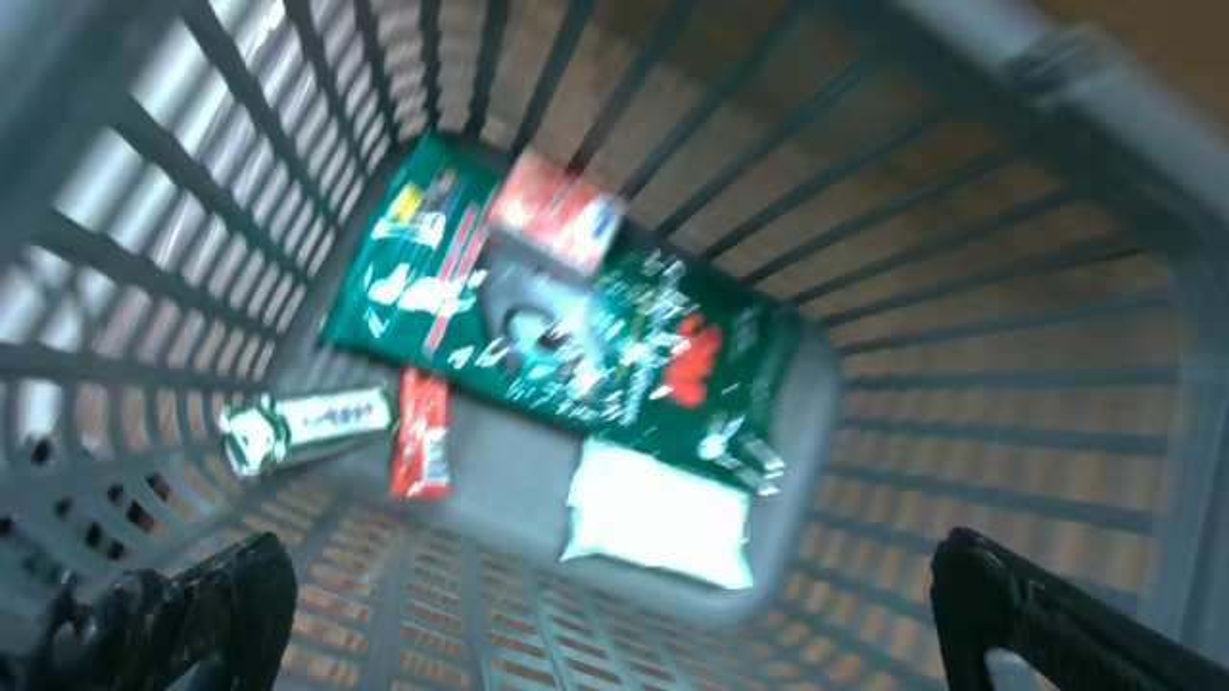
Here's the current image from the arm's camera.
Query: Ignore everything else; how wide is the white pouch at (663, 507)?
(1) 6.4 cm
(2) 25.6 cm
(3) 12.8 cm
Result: (1) 6.4 cm
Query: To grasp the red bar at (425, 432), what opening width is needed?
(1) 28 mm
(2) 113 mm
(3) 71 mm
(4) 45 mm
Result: (1) 28 mm
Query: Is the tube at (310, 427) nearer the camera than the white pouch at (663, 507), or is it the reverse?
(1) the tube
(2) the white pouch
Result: (1) the tube
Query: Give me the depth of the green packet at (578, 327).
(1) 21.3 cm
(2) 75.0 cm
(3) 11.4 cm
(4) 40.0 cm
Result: (4) 40.0 cm
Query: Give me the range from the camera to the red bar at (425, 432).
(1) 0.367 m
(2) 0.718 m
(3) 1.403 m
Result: (1) 0.367 m
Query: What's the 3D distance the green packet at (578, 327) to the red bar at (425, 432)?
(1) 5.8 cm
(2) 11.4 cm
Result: (2) 11.4 cm
